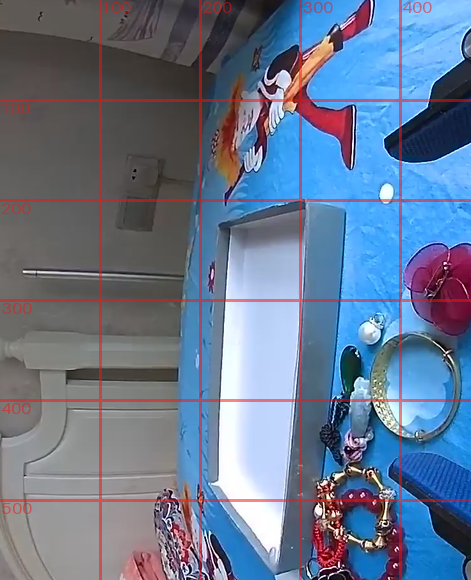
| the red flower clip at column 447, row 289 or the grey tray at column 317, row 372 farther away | The grey tray |
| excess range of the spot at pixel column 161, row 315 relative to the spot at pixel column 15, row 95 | 275 mm |
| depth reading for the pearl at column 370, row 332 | 219 mm |
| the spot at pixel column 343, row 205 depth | 264 mm |
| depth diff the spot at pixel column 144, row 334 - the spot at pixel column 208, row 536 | 491 mm |
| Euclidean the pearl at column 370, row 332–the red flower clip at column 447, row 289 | 69 mm |
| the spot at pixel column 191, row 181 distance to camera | 920 mm |
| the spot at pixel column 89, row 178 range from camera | 842 mm |
